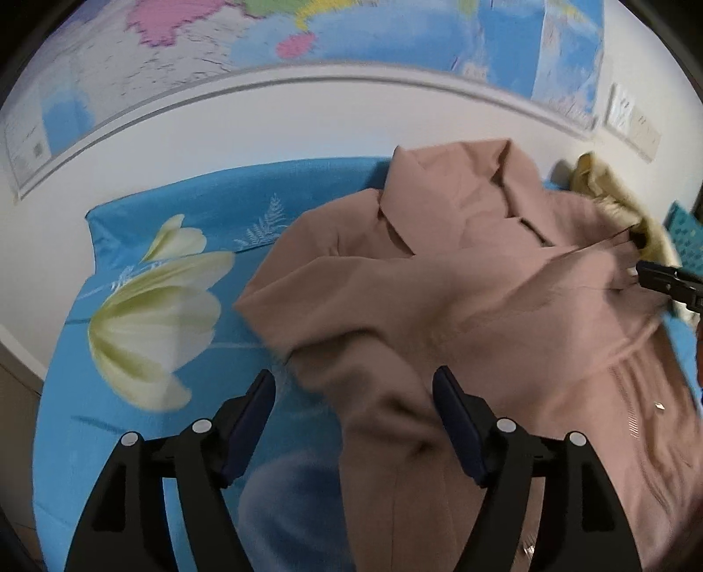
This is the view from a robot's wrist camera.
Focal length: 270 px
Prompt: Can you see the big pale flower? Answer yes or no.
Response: yes

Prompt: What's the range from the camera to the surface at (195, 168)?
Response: 24.6cm

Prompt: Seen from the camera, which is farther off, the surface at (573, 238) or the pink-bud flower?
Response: no pink-bud flower in this image

